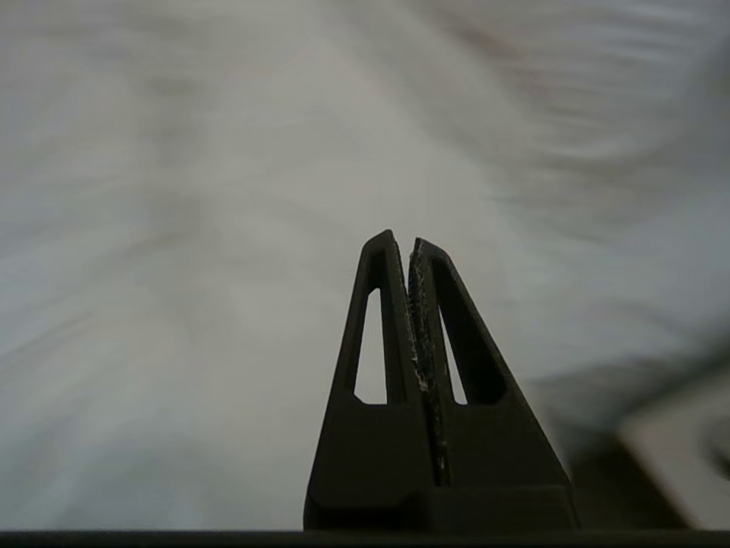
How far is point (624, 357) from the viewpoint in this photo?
18.02 inches

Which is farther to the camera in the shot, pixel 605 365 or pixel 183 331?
pixel 605 365

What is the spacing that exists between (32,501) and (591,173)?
549mm

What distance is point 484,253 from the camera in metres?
0.421

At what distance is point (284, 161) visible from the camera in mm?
459

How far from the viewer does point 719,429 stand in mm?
440

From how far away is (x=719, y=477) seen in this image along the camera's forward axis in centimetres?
41.8

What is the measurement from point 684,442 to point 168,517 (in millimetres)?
441

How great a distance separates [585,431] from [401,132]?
374 mm

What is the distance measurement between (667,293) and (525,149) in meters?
0.209

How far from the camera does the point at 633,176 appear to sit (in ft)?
1.645

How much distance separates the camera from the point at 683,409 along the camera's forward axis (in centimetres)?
45.6

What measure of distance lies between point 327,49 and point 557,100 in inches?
11.02

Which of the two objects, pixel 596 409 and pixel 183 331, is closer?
pixel 183 331

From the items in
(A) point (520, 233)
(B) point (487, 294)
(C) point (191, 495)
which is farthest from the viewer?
(A) point (520, 233)

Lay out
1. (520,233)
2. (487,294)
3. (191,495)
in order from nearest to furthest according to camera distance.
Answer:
(191,495), (487,294), (520,233)

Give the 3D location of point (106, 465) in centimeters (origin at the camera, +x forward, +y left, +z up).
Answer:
(30.7, 16.4, -12.2)

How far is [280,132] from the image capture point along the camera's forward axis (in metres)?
0.490

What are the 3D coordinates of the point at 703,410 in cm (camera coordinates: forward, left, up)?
(45.2, -32.4, -13.1)

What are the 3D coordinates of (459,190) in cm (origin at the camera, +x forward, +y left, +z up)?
(45.9, -9.0, 7.9)

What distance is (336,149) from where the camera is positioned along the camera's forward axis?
1.546 ft

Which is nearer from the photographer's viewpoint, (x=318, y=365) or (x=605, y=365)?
(x=318, y=365)

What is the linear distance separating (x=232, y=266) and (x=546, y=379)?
0.301m
